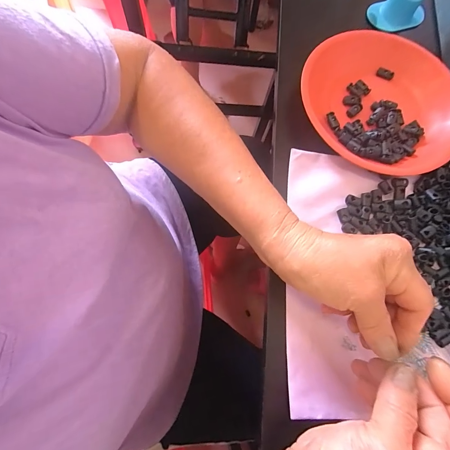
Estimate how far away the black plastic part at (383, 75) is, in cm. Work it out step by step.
Endpoints: (376, 71), (393, 77)
True size: about 2.4 cm
Size in pixels = sqrt((393 - 376)^2 + (77 - 71)^2) = 18 px
Focal length: about 270 px
Depth = focal length * true size / size in pixels = 270 * 2.4 / 18 = 36.0 cm
